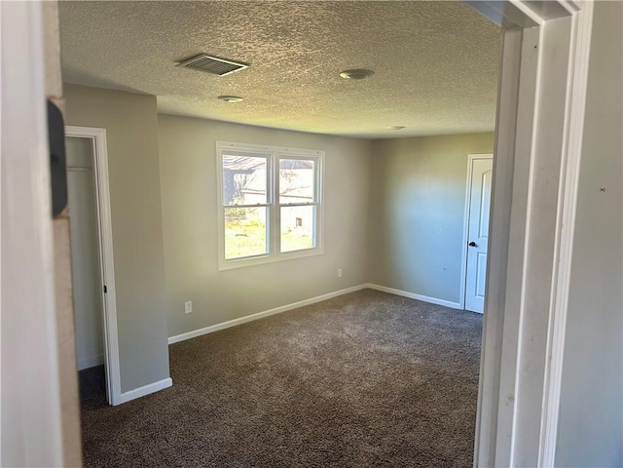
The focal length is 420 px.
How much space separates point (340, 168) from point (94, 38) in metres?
4.39

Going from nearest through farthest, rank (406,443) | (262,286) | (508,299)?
(508,299) → (406,443) → (262,286)

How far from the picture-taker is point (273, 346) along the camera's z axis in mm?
4324

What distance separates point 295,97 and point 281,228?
252 cm

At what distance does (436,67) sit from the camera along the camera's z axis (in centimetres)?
222

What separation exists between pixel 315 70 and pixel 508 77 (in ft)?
5.17

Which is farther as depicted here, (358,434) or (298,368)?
(298,368)

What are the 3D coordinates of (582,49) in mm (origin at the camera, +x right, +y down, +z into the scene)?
(537, -365, 823)

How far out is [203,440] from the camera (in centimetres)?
278

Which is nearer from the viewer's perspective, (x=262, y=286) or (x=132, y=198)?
(x=132, y=198)

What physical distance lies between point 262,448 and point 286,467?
0.82 ft

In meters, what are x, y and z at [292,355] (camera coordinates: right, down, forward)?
(-0.19, 1.20, 4.12)

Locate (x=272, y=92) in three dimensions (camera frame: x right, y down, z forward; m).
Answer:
(-0.27, -0.98, 2.88)

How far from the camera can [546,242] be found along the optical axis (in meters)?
0.85

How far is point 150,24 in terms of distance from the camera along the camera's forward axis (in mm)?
1673

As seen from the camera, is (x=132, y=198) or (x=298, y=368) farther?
(x=298, y=368)

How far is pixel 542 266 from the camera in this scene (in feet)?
2.79

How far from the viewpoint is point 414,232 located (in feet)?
19.9

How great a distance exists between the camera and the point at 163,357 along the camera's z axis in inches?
135

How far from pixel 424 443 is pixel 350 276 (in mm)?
3739

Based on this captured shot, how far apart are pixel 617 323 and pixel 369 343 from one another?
138 inches

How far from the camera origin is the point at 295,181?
5.48 m

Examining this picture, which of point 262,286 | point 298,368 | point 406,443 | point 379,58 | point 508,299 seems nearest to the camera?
point 508,299
